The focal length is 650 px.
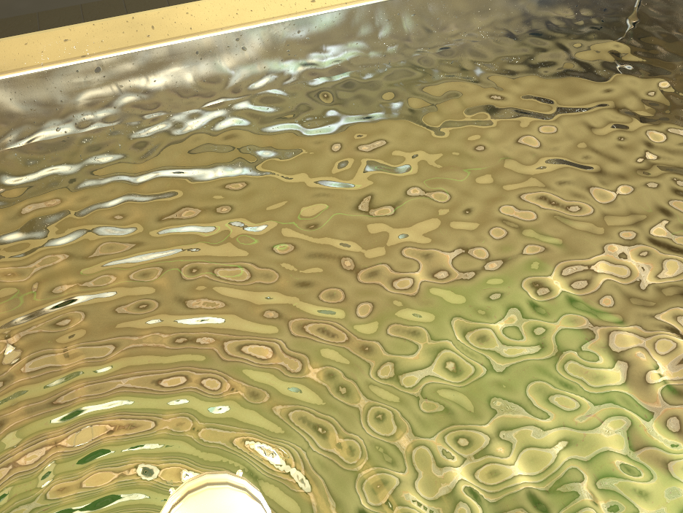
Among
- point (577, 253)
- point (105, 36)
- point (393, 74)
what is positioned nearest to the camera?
point (577, 253)

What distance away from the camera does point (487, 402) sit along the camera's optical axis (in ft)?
2.16

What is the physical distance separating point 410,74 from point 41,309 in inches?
25.1

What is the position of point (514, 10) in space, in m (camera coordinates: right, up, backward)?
(0.28, 0.40, -1.05)

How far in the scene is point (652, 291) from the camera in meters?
0.74

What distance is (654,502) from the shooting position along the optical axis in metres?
0.59

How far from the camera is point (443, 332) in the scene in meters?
0.71

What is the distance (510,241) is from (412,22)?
42cm

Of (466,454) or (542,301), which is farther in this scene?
(542,301)

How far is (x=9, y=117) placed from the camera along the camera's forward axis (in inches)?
35.2

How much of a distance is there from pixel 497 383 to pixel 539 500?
0.12 m

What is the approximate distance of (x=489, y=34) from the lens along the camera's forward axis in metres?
1.07

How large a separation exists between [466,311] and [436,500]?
0.70 feet

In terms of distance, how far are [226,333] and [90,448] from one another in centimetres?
17

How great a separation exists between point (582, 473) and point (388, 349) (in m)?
0.22

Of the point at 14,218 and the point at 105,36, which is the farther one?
the point at 105,36

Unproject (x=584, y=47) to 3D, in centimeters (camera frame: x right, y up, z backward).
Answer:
(40, 35, -106)

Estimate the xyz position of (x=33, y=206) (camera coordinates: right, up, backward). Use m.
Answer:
(-0.40, 0.07, -0.85)

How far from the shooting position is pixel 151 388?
681 mm

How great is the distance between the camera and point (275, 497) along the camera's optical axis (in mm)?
603

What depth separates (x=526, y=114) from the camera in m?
0.95

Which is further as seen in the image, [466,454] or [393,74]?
[393,74]

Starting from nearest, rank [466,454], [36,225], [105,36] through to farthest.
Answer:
[466,454] → [36,225] → [105,36]
